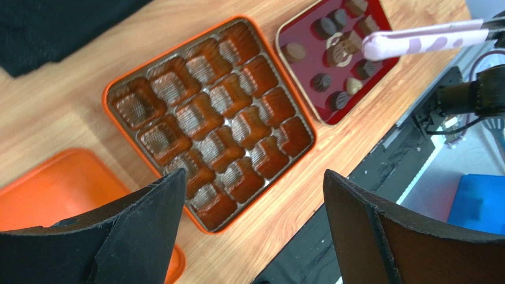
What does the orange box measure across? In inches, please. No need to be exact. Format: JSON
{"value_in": 7}

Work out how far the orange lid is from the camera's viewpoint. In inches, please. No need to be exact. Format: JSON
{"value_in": 10}

